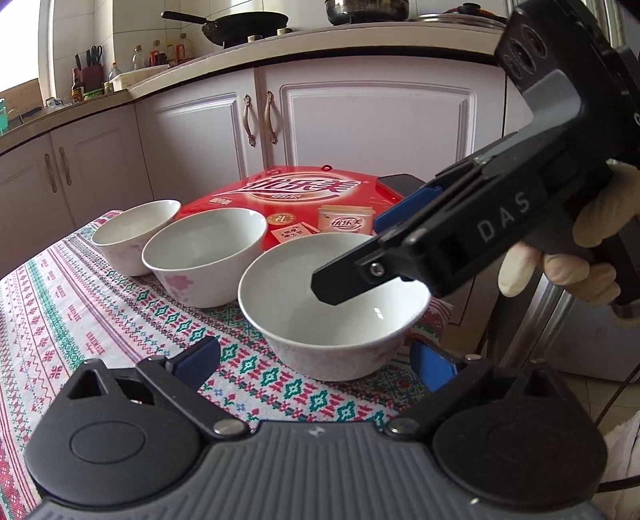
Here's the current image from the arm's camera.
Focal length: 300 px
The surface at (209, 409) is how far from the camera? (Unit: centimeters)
approx. 6.6 centimeters

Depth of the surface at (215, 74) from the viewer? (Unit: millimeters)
approx. 669 millimeters

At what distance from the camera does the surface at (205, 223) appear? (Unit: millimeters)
approx. 275 millimeters

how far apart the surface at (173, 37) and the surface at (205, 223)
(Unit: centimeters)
approx. 150.7 centimeters

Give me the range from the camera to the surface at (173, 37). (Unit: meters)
approx. 1.038 meters

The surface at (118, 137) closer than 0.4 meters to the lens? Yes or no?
no

